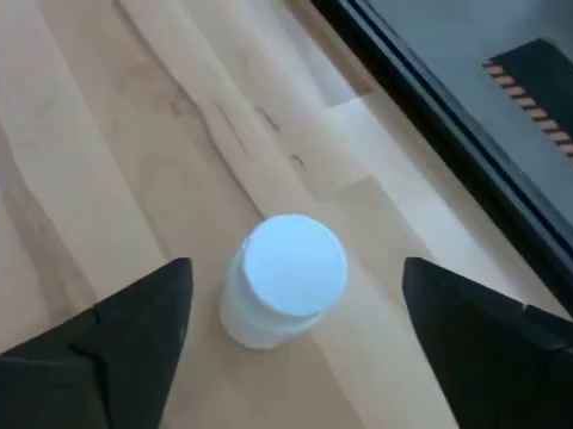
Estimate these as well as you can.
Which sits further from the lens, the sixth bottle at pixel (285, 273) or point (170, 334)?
the sixth bottle at pixel (285, 273)
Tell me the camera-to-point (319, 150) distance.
0.240 meters
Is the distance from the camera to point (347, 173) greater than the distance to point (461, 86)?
no
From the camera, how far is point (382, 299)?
0.208 meters
